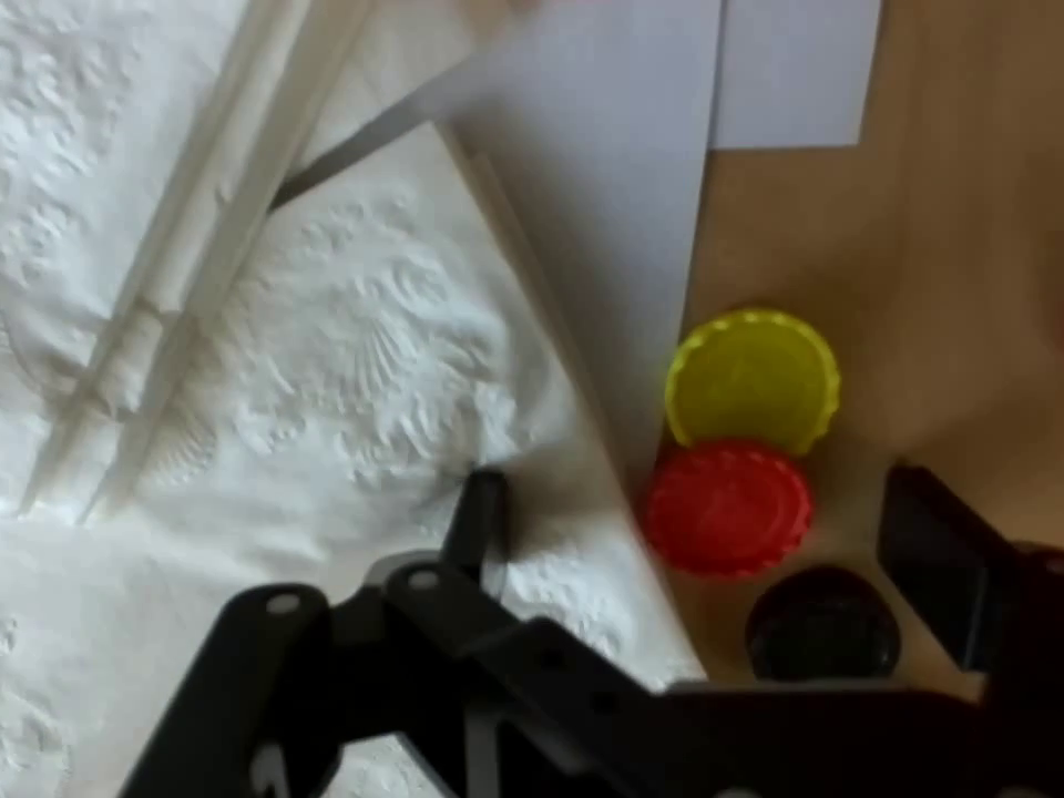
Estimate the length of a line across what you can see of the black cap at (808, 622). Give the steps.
Physical span ≈ 3.0 cm
Opposite edges: (745, 625), (896, 619)
Apparent span = √((896 − 745)² + (625 − 619)²) = 151 px
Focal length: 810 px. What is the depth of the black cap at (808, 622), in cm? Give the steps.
Distance from the camera = focal length × physical span ÷ apparent span = 810 × 3.0 ÷ 151 = 16.1 cm
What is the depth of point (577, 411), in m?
0.14
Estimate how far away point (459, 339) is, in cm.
13.7
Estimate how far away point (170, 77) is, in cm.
10.9
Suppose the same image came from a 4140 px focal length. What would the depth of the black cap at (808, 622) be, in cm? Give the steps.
Distance from the camera = focal length × physical span ÷ apparent span = 4140 × 3.0 ÷ 151 = 82.3 cm
